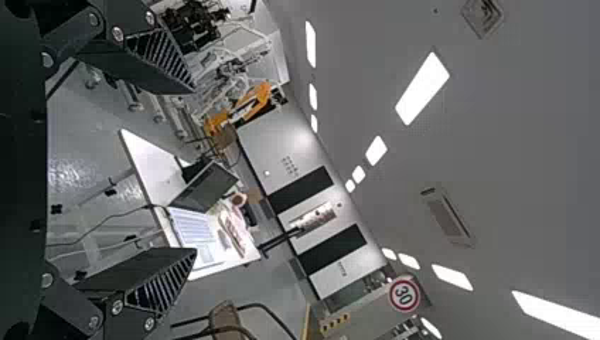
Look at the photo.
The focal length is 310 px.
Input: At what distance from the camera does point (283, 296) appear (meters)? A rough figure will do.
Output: ~6.0 meters.
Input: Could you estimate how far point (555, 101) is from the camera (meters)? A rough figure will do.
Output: ~1.8 meters.
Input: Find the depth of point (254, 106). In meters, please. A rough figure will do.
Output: ~6.7 meters.
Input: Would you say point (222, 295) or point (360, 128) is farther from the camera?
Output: Point (360, 128).
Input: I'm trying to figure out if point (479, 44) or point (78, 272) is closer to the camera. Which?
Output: Point (78, 272).
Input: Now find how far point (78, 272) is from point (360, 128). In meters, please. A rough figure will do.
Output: ~5.2 meters.
